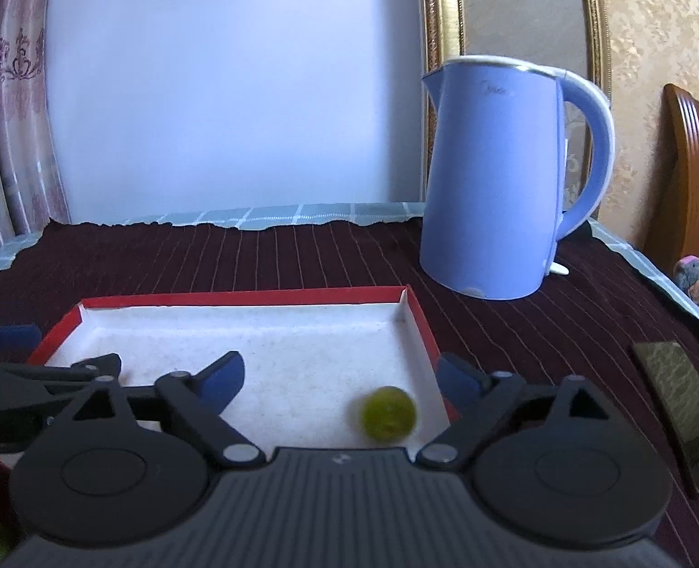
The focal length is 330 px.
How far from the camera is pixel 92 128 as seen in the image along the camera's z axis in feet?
2.42

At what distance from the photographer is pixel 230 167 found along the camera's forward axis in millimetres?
776

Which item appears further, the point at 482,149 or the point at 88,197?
the point at 88,197

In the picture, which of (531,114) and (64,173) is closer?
(531,114)

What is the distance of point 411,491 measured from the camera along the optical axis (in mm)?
48

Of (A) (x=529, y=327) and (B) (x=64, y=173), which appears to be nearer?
(A) (x=529, y=327)

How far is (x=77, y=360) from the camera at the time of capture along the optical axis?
22.8 cm

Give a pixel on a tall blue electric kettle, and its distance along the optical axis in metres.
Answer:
(493,180), 0.275 metres

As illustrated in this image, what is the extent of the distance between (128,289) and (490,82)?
0.44 m

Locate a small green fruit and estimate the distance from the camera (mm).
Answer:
[389, 413], 174 mm

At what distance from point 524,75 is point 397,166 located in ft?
1.71

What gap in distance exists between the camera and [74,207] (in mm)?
881

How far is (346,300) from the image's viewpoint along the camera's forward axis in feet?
0.90

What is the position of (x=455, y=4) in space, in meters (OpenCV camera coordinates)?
(0.204, -0.516, 0.447)

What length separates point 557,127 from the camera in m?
0.25

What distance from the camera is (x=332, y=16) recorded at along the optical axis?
57.0 centimetres

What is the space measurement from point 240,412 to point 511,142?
30.3cm

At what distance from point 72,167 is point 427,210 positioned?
115.5 centimetres

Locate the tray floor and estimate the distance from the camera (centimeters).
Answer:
(280,344), 26.0 centimeters

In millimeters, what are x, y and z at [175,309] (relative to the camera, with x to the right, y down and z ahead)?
(-150, 23, 266)
